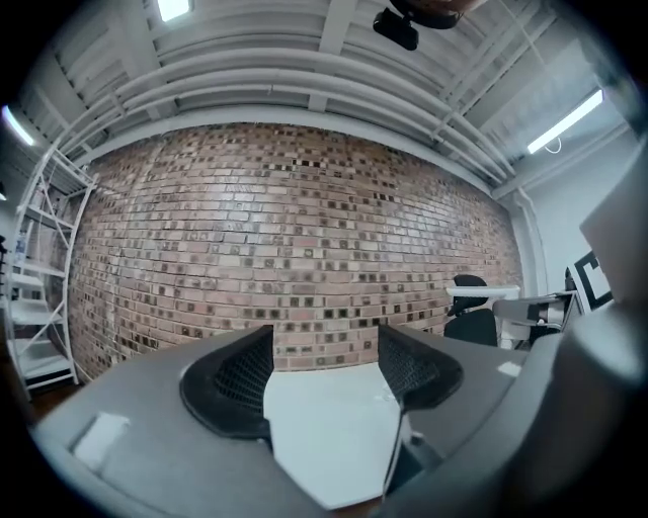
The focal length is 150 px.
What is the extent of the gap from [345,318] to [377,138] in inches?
55.70

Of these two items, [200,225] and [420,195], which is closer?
[200,225]

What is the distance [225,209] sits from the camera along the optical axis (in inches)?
27.54

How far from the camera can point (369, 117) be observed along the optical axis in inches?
45.45

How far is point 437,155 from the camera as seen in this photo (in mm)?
1283

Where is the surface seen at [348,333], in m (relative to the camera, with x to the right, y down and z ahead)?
(0.116, 0.386, 0.705)

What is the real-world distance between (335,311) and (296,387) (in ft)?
1.244

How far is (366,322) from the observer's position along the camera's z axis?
2.414 ft

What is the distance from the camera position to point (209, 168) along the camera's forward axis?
72.2cm

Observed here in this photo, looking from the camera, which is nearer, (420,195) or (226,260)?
(226,260)

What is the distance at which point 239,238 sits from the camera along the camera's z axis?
689 mm

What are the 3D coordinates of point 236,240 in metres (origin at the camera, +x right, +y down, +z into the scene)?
(-0.436, -0.076, 0.683)

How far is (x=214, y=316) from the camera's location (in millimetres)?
585

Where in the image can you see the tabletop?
[334, 430]

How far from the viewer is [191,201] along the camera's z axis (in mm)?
662

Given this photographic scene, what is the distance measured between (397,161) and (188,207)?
58.97 inches

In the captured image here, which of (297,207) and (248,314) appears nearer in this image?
(248,314)

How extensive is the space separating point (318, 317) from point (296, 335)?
134mm
